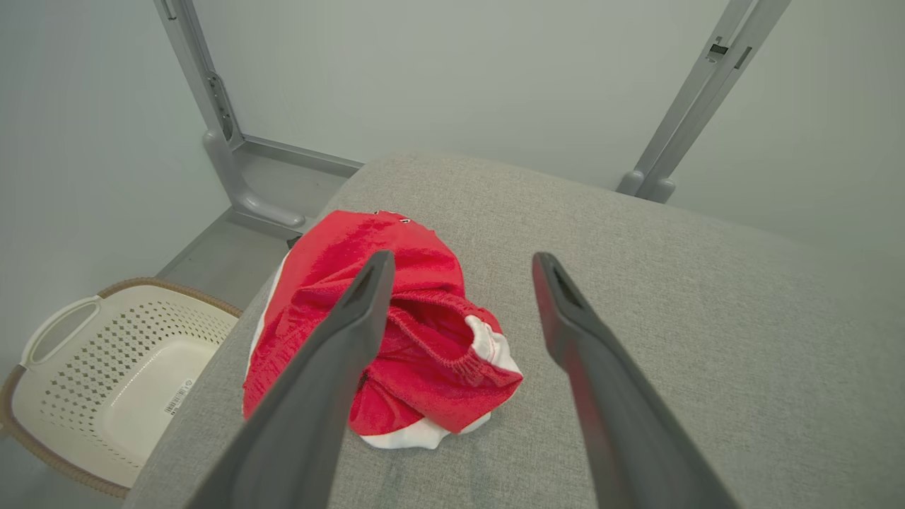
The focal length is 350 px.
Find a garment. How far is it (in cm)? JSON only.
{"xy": [416, 333], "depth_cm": 19.3}
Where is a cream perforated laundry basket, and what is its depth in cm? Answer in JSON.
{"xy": [106, 367], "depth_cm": 53.1}
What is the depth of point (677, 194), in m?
0.73
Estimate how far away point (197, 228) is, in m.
0.67
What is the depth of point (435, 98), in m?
0.72
